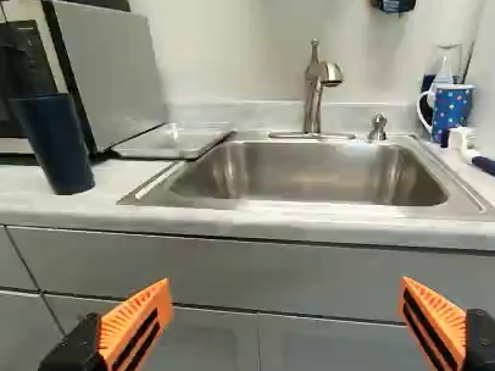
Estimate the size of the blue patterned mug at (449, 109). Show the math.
Actual size ~ 11.5 cm
Endpoints: (433, 89), (462, 124)
Size in the image = sqrt((462 - 433)**2 + (124 - 89)**2) = 45 px
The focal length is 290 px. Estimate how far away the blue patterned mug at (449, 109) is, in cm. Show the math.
Depth = focal length * actual size / size in the image = 290 * 11.5 / 45 = 74.1 cm
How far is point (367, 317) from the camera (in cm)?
48.2
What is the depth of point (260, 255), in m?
0.455
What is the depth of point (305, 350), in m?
0.533
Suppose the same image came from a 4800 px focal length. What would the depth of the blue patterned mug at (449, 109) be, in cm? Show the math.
Depth = focal length * actual size / size in the image = 4800 * 11.5 / 45 = 1226.7 cm
